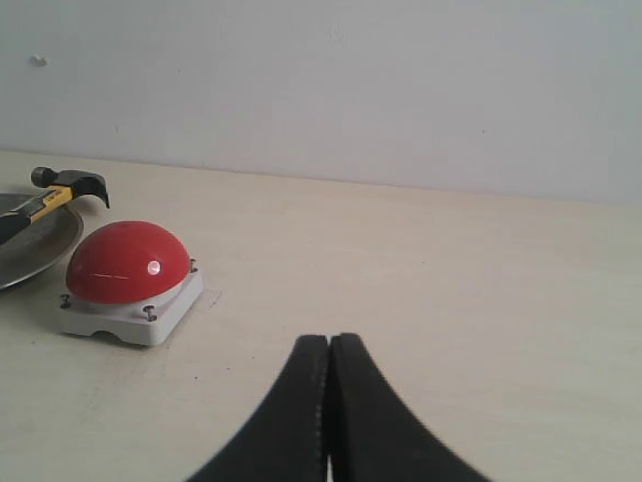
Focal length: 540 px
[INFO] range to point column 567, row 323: 0.456m
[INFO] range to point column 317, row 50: 0.605m
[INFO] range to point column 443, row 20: 0.571m
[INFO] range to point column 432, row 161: 0.657m
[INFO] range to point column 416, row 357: 0.412m
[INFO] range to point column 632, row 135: 0.607m
